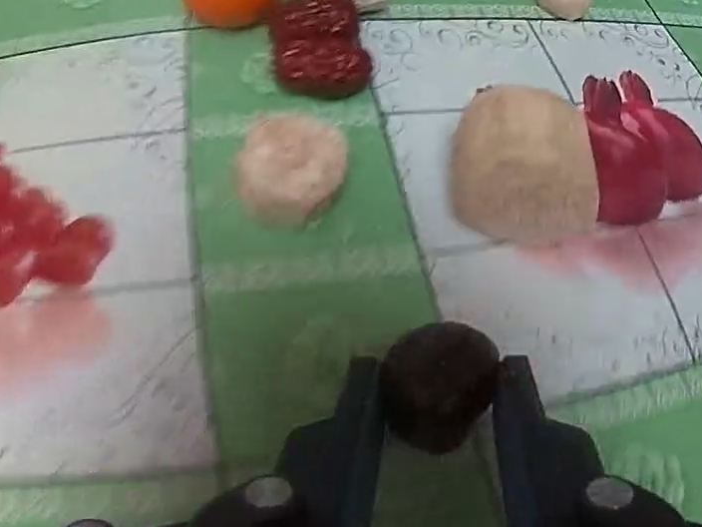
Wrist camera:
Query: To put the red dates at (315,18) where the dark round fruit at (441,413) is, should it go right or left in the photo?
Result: right
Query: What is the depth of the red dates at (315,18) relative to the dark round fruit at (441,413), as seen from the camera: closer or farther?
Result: farther
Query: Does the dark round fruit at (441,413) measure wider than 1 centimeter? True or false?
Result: true
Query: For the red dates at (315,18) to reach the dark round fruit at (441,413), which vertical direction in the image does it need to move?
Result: down
